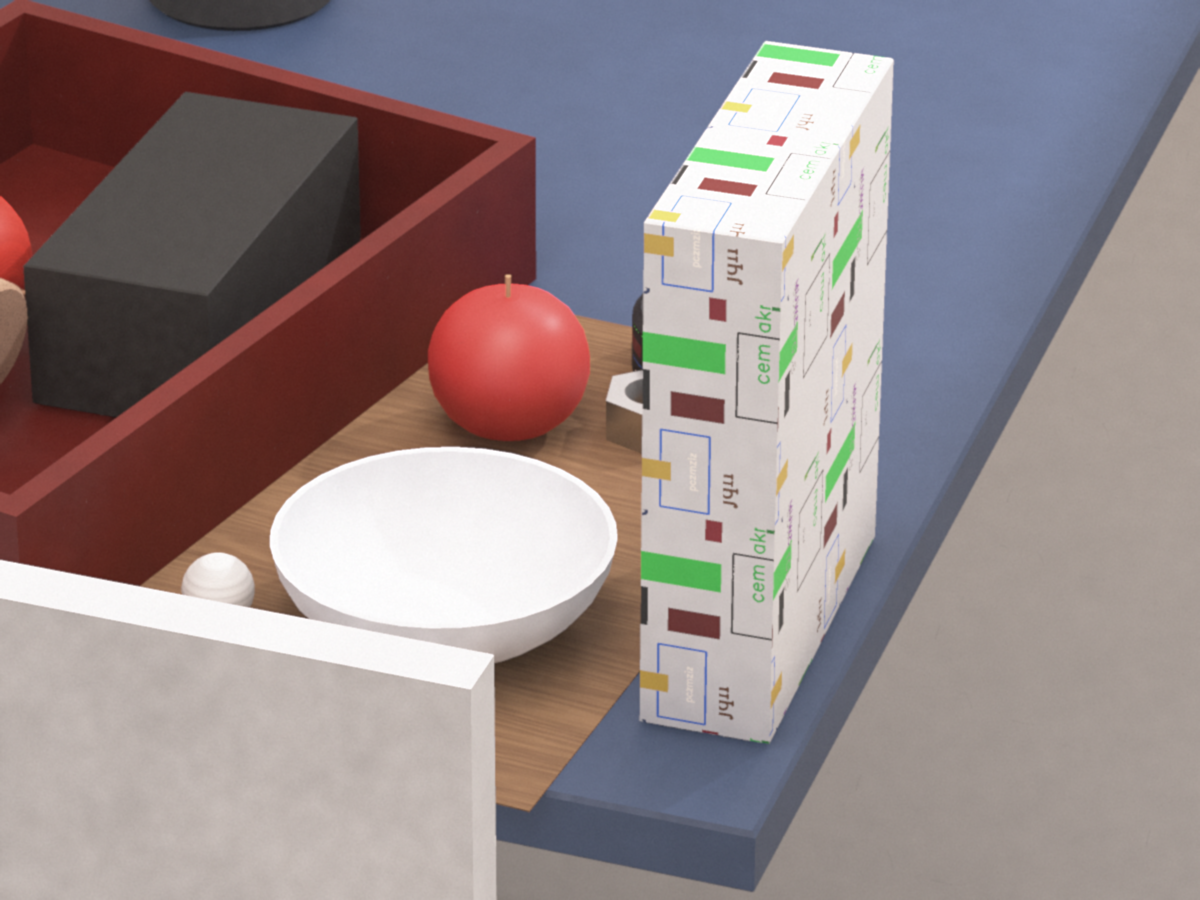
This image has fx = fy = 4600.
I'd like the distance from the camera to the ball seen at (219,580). Looks like 190 cm.
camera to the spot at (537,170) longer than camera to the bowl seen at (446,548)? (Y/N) Y
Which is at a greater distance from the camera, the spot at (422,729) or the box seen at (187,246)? The box seen at (187,246), I'd say.
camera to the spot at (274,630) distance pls It's 140 cm away.
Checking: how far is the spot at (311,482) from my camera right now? That's 193 cm.
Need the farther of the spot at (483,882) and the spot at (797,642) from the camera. The spot at (797,642) is more distant.
